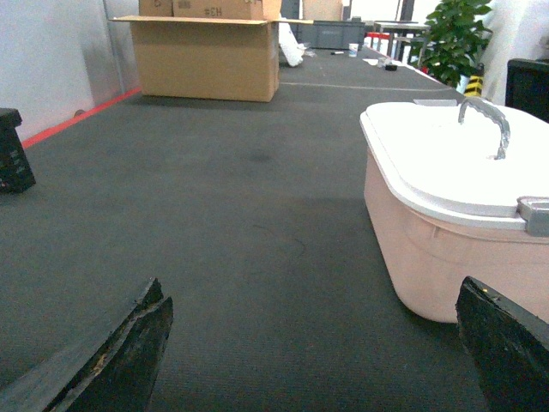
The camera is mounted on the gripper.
Relative to the camera, the surface at (283, 320) sits at a depth of 36.5 centimetres.
From the camera's viewpoint, the closer of the surface at (535, 372) and the surface at (102, 29) is the surface at (535, 372).
Relative to the camera, the surface at (302, 241) sits at a depth of 48.5 centimetres.
The distance from the camera to the surface at (67, 148) is 77.1 centimetres.
